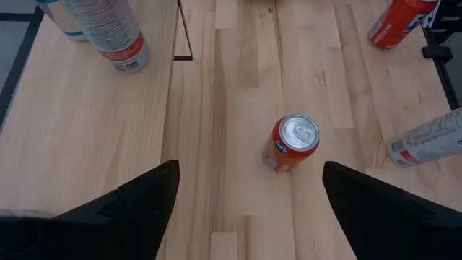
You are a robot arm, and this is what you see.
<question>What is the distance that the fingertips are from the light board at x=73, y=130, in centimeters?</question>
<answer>27.0 cm</answer>
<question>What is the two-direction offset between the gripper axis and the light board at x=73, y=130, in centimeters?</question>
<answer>left: 20.6 cm and down: 3.9 cm</answer>
